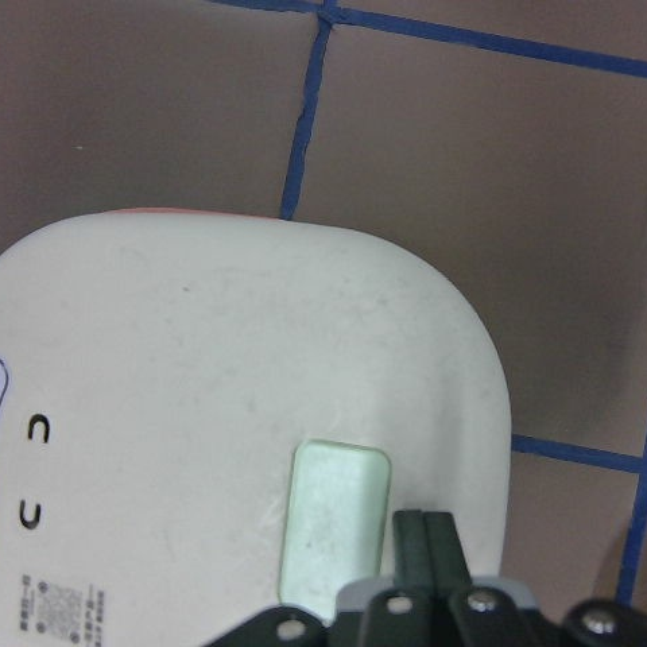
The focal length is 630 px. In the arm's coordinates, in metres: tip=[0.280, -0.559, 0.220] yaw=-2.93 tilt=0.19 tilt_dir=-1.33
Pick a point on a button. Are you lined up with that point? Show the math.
Button: at (334, 519)
Going straight down, the gripper lands at: (400, 445)
Error right in the image ≈ -0.025 m
Error up in the image ≈ 0.000 m
Image right, in the arm's axes = (cos(yaw), sin(yaw)) = (cos(-2.93), sin(-2.93)) = (-0.978, -0.210)
Image up, in the arm's axes = (-sin(yaw), cos(yaw)) = (0.210, -0.978)
Move = error right × image right + error up × image up = -0.025 × (-0.978, -0.210) + 0.000 × (0.210, -0.978) = (0.024, 0.005) m
Target = tip + move = (0.280, -0.559) + (0.024, 0.005) = (0.304, -0.554) m
Distance to move = √(0.024² + 0.005²) = 0.025 m
Lined up (within 0.02 m)? 0.025 ≥ 0.02, so no
